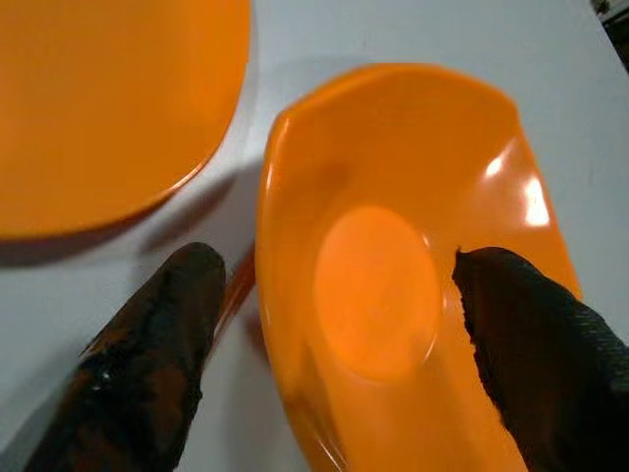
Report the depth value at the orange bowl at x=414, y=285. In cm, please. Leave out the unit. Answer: 20.4
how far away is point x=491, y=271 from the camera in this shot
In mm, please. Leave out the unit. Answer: 88
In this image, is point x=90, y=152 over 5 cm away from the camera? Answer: Yep.
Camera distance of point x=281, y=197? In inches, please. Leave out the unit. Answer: 4.5
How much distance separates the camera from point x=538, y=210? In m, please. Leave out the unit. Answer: 0.202
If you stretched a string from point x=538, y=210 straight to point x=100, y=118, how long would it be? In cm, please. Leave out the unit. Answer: 20.0
